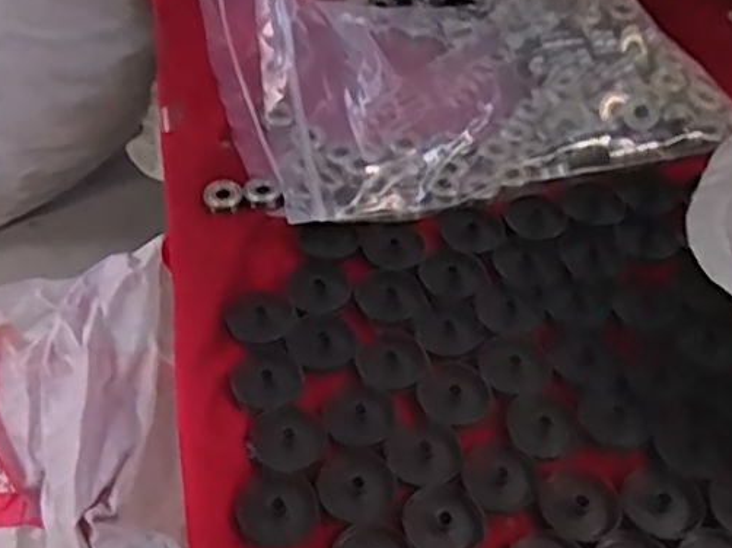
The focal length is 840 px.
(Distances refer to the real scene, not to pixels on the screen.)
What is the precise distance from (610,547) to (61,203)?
1244mm

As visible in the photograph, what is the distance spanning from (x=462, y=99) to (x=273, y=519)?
0.268 metres

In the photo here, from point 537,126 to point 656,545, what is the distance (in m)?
0.251

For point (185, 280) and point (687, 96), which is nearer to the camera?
point (185, 280)

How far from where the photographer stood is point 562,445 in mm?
372

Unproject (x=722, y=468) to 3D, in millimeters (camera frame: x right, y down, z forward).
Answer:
(155, 85, 367)

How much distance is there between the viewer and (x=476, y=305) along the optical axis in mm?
421

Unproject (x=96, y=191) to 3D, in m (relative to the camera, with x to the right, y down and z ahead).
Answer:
(-0.453, -0.138, 1.408)

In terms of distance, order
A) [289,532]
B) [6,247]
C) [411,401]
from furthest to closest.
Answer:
[6,247]
[411,401]
[289,532]

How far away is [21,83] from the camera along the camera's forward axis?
118.2cm

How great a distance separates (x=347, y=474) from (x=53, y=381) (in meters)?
0.401

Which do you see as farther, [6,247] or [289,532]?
[6,247]

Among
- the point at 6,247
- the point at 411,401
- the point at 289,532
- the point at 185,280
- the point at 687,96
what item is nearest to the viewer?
the point at 289,532

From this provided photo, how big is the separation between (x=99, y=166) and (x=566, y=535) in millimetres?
1195

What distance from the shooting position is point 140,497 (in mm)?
982

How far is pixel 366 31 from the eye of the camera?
473 millimetres

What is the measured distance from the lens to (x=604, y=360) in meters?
0.402

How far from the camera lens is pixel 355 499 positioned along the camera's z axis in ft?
1.142

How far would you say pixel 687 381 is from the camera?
1.294ft

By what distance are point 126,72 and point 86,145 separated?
0.140 m

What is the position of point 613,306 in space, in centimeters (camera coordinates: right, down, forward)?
(12.2, 1.7, 42.4)

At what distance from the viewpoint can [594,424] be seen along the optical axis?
0.380 m

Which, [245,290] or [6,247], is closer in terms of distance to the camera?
[245,290]
